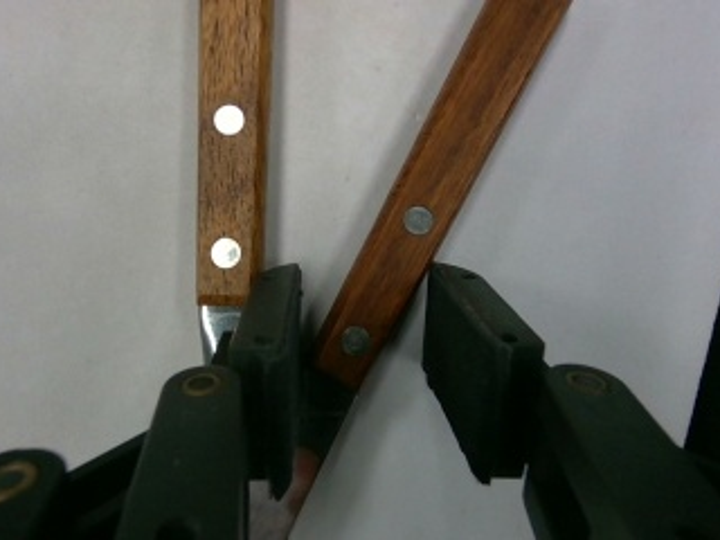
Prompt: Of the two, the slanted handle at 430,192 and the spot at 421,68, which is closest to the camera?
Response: The closer one is the slanted handle at 430,192.

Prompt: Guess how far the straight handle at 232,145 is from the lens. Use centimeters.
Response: About 8.4 centimeters.

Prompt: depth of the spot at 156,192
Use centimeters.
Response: Roughly 10.6 centimeters.

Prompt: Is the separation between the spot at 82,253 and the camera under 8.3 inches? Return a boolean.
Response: True

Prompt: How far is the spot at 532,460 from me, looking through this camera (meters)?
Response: Close to 0.068 meters.

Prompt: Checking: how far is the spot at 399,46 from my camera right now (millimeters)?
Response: Its depth is about 110 millimeters.

